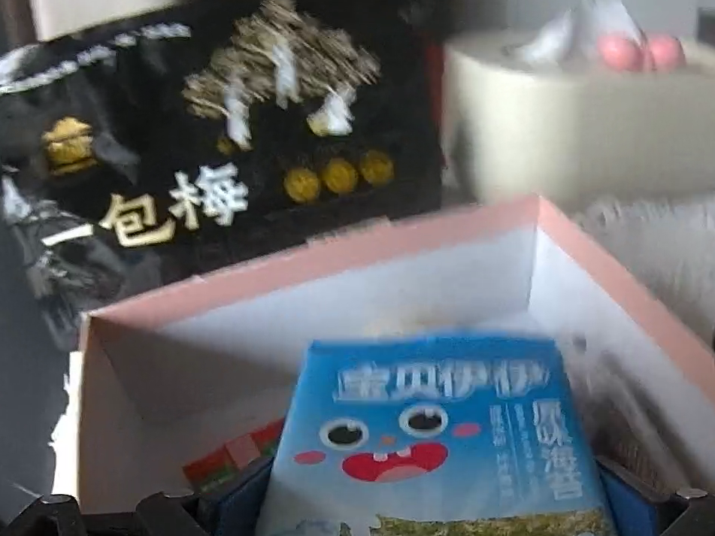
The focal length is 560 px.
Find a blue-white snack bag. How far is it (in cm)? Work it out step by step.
Pixel: (434, 481)
Edges: (269, 483), (597, 475)
Span in pixels = √((597 − 269)² + (483 − 475)²) = 328 px
Real span ≈ 7.9 cm
Distance = focal length × real span ÷ span in pixels = 560 × 7.9 ÷ 328 = 13.5 cm
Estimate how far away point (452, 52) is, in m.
0.321
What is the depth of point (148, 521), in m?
0.083
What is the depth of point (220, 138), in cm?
25.5
